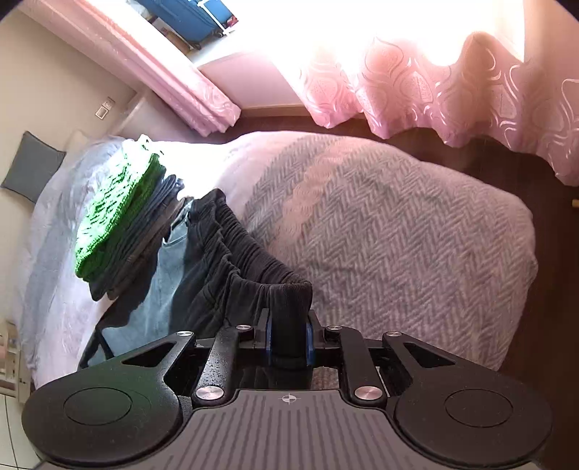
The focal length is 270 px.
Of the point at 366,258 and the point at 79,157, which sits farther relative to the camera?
the point at 79,157

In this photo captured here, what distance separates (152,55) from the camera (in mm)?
962

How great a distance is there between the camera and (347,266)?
0.27 m

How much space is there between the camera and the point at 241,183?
15.49 inches

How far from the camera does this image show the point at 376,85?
0.71 metres

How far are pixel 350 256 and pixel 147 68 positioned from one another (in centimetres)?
148.8

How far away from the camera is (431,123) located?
796 mm

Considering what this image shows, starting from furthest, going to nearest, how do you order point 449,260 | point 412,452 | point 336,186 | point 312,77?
1. point 312,77
2. point 336,186
3. point 449,260
4. point 412,452

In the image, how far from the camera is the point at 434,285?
0.21 meters

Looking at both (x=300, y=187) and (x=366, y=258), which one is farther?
(x=300, y=187)

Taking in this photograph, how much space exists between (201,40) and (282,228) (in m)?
1.73

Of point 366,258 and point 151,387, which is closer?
point 151,387

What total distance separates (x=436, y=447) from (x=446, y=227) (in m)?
0.22

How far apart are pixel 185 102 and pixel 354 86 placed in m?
1.04

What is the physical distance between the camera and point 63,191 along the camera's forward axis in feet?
3.50

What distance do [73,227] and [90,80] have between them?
4.040 feet

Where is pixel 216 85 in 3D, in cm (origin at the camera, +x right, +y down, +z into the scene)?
(-41.9, -94.2, 129.6)

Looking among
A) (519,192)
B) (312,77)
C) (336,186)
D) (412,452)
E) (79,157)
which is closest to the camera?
(412,452)

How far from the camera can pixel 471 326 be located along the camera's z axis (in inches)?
7.09

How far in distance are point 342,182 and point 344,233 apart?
0.221ft

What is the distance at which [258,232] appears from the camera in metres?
0.34

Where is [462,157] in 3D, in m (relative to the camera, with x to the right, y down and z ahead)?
(0.613, -0.334, 0.787)

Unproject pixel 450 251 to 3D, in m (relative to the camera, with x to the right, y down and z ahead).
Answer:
(0.140, 0.000, 0.209)
